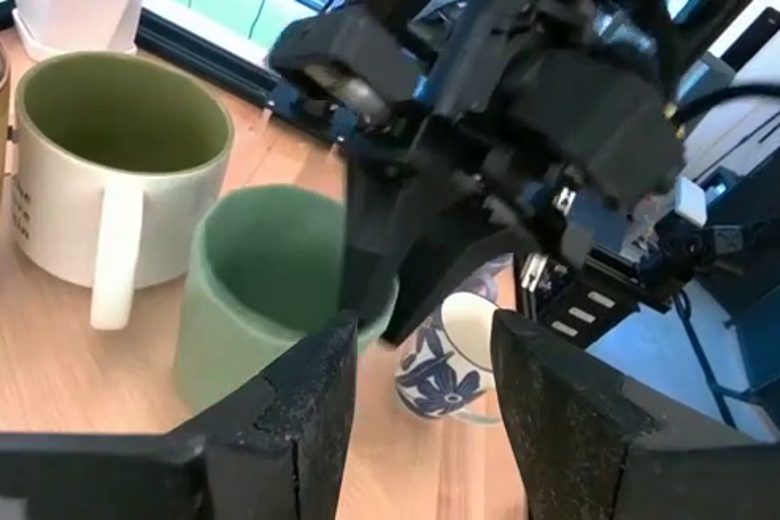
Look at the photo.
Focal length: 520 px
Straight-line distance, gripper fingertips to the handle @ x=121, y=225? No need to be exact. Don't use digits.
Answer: sixteen centimetres
